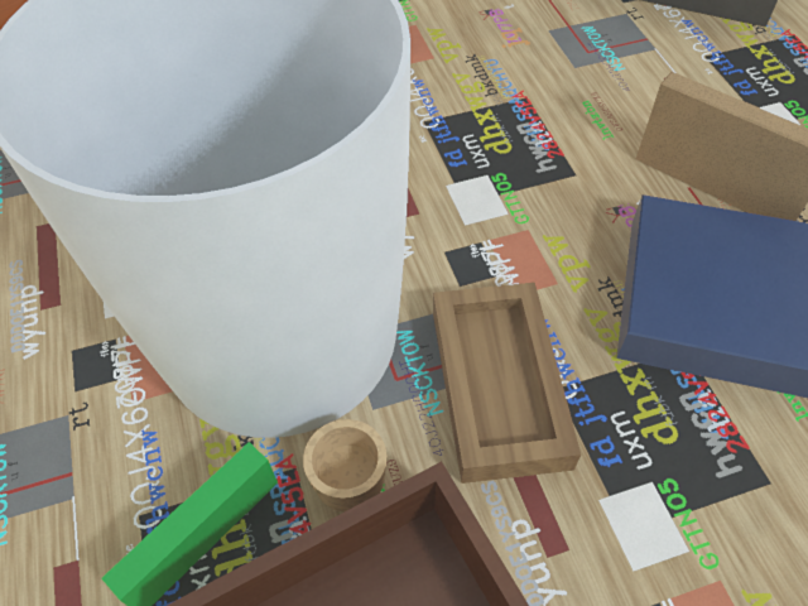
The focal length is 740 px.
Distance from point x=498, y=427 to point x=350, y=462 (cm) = 6.2
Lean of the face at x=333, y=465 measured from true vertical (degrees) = 90
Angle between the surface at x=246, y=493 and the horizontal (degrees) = 90
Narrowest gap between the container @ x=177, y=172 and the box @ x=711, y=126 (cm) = 15.3
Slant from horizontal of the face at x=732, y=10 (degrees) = 90
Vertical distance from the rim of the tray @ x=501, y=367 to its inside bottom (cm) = 0.8
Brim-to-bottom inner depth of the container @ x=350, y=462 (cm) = 1.5
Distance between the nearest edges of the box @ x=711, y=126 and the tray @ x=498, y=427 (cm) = 11.3
